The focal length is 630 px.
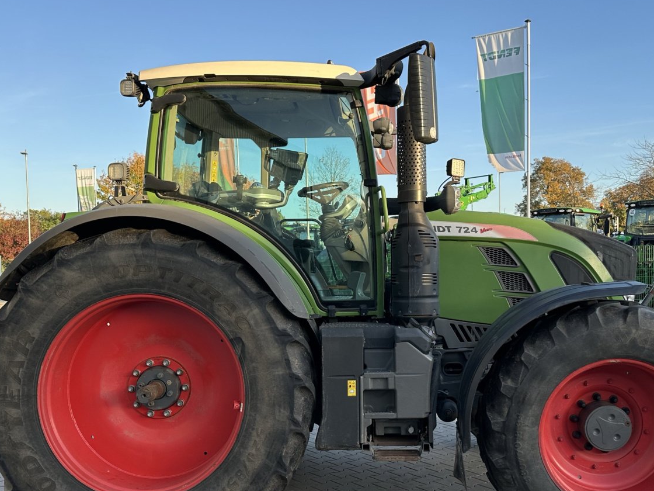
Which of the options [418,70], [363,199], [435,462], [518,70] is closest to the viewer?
[418,70]

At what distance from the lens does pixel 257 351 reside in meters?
2.99

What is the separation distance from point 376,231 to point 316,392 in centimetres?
94

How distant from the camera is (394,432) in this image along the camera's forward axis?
3163mm

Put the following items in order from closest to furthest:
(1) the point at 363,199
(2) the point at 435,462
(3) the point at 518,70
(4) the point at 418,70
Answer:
1. (4) the point at 418,70
2. (1) the point at 363,199
3. (2) the point at 435,462
4. (3) the point at 518,70

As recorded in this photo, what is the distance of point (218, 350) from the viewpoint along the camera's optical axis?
10.7 feet

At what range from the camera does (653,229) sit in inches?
687

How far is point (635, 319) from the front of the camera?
9.67 feet

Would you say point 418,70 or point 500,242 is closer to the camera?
point 418,70

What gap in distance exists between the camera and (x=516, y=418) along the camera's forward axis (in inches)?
115

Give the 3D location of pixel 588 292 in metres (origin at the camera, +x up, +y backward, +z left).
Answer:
(-0.23, -2.98, -1.26)

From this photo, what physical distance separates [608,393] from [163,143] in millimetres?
2707

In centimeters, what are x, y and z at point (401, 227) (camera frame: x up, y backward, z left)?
(9, -328, -39)

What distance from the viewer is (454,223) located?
12.2ft

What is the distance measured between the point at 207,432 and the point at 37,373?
875 mm

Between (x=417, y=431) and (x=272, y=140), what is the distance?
68.4 inches

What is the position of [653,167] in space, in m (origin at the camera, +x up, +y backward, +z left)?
(3.60, -28.79, -15.09)

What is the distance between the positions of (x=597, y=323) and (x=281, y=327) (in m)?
1.52

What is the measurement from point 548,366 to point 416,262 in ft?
2.70

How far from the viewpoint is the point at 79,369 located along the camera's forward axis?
3305mm

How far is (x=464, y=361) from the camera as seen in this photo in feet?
11.8

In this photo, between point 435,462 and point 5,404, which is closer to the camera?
point 5,404
